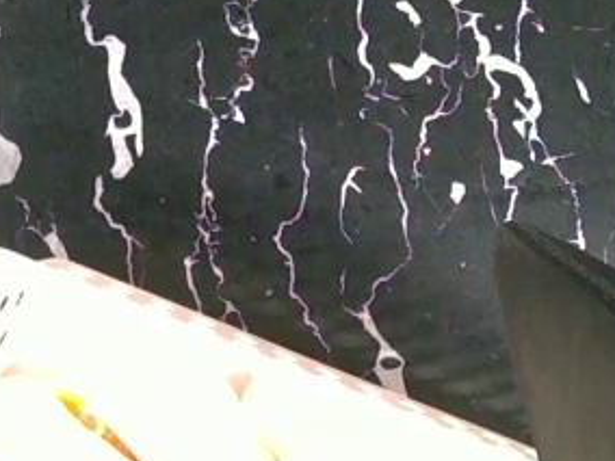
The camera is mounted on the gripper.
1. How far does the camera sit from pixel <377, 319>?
Approximately 31.4 cm
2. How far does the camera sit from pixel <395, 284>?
Approximately 31.4 cm
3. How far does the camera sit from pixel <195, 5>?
Approximately 30.5 cm
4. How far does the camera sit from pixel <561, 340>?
Approximately 12.4 cm
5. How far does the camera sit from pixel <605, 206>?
Approximately 31.7 cm
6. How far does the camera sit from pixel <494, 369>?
Approximately 31.7 cm
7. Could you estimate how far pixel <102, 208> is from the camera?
Approximately 30.6 cm
